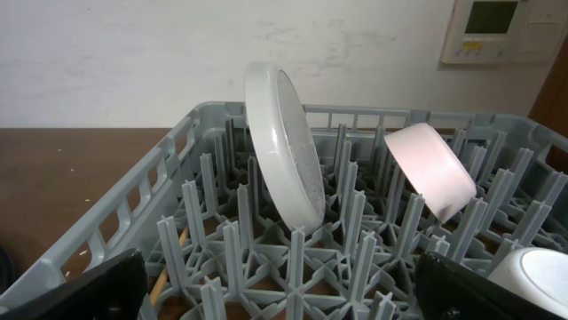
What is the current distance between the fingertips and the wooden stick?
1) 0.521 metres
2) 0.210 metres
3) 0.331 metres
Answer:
2
